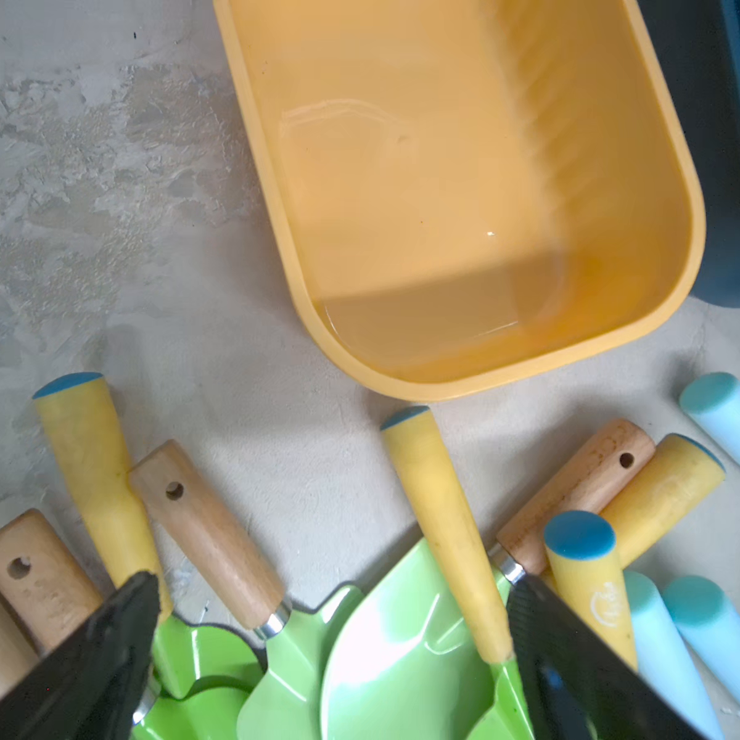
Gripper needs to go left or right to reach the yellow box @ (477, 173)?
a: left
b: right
b
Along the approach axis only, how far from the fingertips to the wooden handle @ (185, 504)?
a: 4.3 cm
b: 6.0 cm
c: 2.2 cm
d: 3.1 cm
b
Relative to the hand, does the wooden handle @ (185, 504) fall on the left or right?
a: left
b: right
a
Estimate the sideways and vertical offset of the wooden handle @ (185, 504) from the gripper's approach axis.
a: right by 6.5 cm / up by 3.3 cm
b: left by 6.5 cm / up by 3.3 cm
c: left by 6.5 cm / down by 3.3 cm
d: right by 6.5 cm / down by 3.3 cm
c
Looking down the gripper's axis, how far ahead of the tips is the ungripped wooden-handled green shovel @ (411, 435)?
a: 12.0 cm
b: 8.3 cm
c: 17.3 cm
b
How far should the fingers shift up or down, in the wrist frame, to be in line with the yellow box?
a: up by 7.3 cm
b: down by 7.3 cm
a
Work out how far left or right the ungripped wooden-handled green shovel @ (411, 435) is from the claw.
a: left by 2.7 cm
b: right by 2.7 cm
b
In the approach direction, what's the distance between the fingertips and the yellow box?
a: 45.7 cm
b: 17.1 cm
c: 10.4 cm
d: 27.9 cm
b
